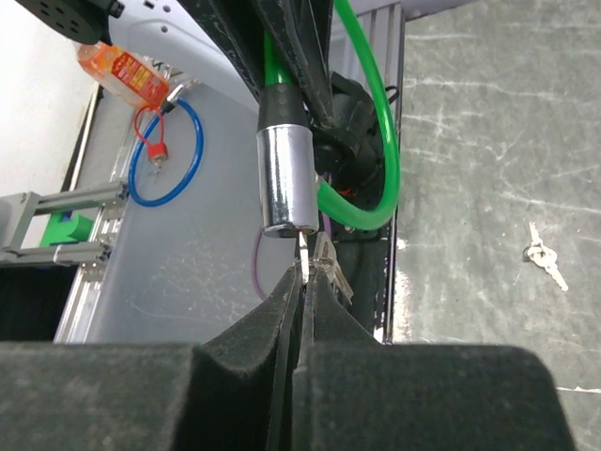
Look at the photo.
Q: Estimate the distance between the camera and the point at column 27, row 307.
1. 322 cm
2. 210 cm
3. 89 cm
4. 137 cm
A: 3. 89 cm
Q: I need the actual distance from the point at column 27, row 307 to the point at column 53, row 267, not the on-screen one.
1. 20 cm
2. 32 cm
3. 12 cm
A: 3. 12 cm
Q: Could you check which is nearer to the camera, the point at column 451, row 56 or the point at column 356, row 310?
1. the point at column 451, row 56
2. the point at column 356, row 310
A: 2. the point at column 356, row 310
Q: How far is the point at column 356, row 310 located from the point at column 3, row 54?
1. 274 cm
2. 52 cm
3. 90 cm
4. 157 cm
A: 1. 274 cm
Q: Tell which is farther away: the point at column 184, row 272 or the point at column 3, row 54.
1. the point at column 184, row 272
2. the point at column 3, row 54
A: 2. the point at column 3, row 54
